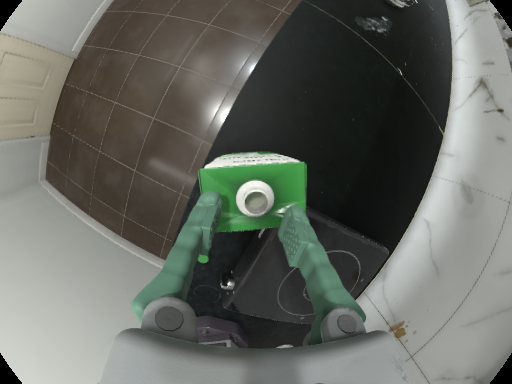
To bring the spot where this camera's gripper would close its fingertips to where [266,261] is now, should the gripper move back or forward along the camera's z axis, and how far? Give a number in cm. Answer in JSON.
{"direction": "forward", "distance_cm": 18.7}

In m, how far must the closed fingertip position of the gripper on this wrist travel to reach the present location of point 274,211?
0.031

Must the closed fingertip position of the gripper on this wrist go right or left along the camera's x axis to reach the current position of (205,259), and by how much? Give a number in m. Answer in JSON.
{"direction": "left", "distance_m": 0.108}

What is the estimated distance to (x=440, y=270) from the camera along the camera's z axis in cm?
26.4

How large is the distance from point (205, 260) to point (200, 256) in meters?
0.015

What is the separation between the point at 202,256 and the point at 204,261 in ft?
0.046

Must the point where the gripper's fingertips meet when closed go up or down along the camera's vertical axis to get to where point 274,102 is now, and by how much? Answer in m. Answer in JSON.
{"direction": "up", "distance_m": 0.185}

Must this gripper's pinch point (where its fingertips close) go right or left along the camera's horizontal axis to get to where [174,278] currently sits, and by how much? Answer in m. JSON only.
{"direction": "left", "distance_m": 0.028}

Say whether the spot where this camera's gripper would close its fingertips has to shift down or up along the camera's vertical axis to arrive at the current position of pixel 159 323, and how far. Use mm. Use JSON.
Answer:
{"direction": "down", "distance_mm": 21}

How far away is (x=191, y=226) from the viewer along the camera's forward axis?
0.092 meters

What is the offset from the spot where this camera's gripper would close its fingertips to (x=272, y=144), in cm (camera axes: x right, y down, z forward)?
(3.4, -10.7, 19.7)

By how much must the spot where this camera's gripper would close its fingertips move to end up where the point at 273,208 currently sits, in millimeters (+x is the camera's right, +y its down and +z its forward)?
(18, -4, 23)

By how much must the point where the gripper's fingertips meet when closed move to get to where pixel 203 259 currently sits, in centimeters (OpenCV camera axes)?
(-11.2, 13.0, 23.6)

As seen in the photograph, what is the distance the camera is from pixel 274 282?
33.8cm

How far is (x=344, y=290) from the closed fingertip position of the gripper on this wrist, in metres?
0.083

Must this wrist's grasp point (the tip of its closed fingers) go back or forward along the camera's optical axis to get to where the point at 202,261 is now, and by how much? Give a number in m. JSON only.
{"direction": "forward", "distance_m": 0.238}

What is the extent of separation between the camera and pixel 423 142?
0.359m

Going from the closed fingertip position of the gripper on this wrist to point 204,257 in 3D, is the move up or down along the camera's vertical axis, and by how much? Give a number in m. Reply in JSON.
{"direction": "down", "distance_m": 0.124}

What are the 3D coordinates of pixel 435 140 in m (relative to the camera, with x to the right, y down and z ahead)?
(0.572, -0.164, 0.361)

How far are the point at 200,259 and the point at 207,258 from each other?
0.055ft
